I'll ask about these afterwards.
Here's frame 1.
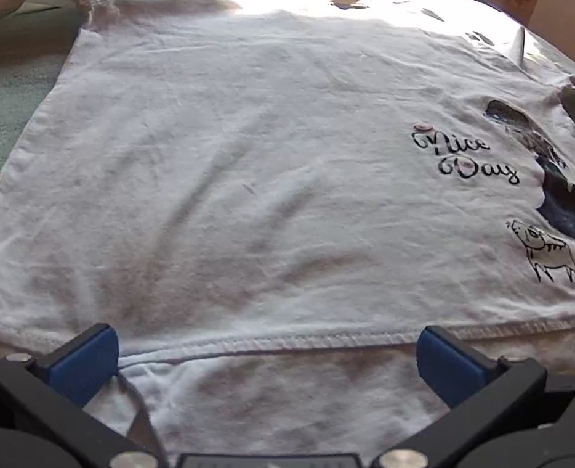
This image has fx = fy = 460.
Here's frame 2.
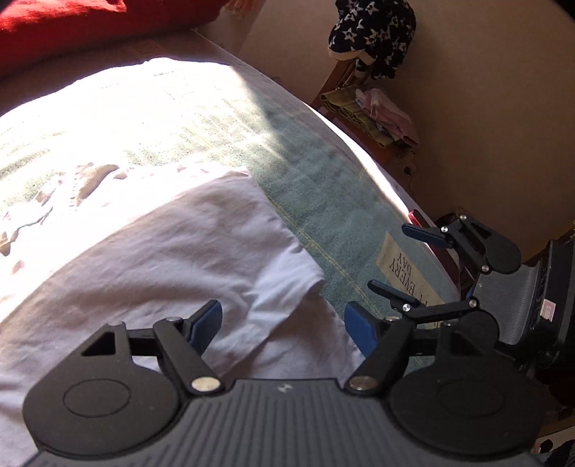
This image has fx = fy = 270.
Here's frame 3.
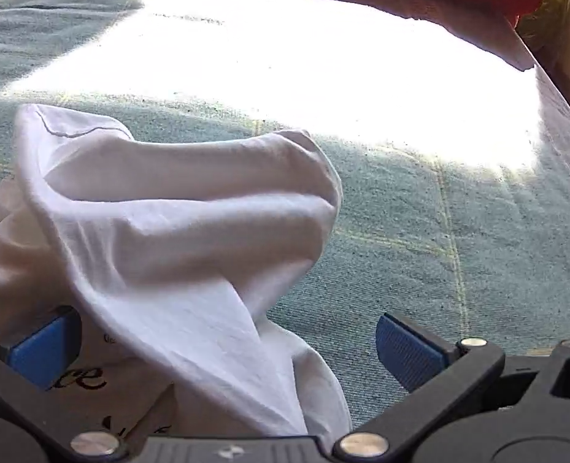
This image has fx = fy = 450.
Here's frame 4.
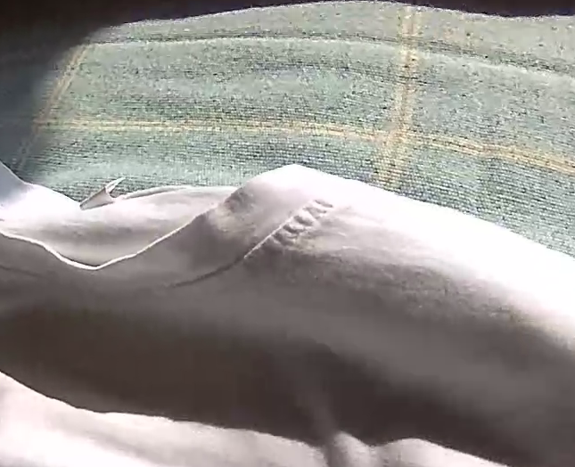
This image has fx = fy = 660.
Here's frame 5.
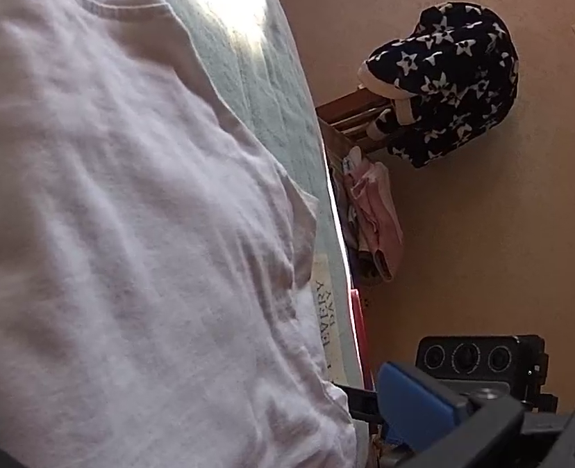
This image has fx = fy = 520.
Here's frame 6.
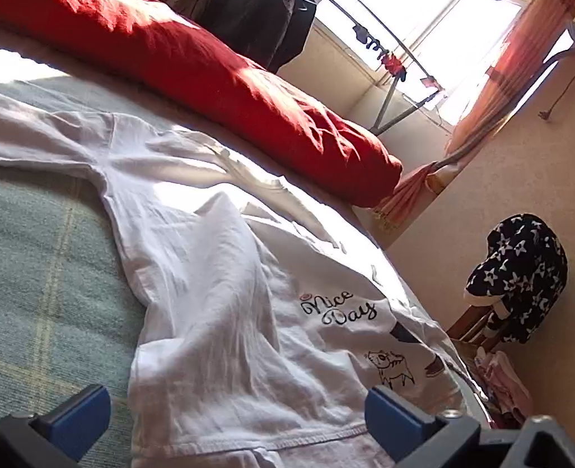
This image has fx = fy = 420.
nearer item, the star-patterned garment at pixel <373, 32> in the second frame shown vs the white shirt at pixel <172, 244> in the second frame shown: white shirt
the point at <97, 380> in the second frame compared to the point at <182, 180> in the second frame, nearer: point at <97, 380> in the second frame
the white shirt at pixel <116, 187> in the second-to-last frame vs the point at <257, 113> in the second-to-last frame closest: white shirt at pixel <116, 187> in the second-to-last frame
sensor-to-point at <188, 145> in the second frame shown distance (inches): 11.0
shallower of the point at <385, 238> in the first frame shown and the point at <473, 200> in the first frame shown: point at <385, 238> in the first frame shown
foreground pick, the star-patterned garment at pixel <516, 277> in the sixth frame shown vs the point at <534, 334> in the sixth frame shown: star-patterned garment at pixel <516, 277> in the sixth frame shown
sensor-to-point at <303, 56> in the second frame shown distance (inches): 48.3
